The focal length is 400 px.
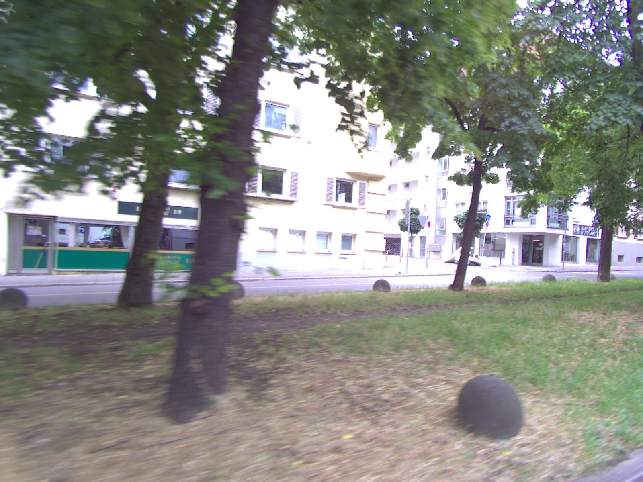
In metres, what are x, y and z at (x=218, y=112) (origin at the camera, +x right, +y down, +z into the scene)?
(-0.72, -0.87, 2.85)

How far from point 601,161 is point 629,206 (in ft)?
6.14

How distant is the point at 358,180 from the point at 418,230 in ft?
66.5

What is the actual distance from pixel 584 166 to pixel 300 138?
1362 cm

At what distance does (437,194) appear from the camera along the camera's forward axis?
38947 mm

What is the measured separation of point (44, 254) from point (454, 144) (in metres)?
16.4

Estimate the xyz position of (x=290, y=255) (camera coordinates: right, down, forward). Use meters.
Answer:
(-1.48, 0.68, 19.46)

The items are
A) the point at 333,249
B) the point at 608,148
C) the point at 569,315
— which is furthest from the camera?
the point at 333,249

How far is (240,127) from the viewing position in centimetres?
292

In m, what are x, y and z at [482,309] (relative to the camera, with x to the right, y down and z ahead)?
(2.86, 1.17, 6.87)

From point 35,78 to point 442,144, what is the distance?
3.10 meters

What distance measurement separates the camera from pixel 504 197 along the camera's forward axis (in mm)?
29938

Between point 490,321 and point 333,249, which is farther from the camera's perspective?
point 333,249

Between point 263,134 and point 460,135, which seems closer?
point 263,134

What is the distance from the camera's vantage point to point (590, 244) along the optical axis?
33899 mm

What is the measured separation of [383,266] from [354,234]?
7.87ft

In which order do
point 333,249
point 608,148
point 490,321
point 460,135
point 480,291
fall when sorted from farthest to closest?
point 333,249 → point 608,148 → point 480,291 → point 490,321 → point 460,135

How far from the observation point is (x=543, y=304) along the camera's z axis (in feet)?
25.5

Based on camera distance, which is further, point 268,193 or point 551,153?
point 551,153

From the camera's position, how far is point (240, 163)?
2.93 m

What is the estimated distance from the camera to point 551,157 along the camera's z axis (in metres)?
12.8

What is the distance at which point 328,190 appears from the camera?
798 inches

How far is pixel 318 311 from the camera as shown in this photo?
699cm
